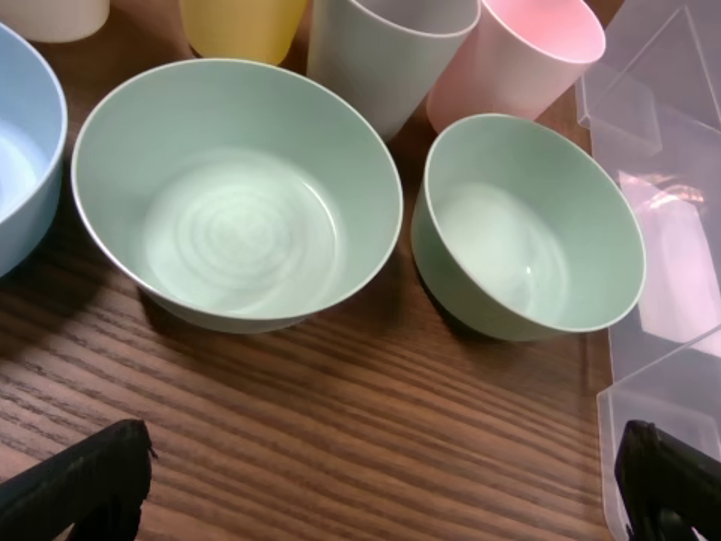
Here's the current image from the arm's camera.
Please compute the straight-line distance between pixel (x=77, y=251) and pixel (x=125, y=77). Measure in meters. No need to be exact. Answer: Around 0.10 metres.
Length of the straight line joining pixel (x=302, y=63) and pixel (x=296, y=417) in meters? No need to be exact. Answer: It's about 0.20 metres.
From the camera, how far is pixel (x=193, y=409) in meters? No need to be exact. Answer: It's about 0.18 metres away.
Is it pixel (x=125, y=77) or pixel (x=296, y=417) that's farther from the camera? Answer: pixel (x=125, y=77)
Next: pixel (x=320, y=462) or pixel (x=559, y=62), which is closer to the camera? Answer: Pixel (x=320, y=462) is nearer.
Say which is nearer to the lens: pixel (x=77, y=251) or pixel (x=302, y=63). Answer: Pixel (x=77, y=251) is closer to the camera.
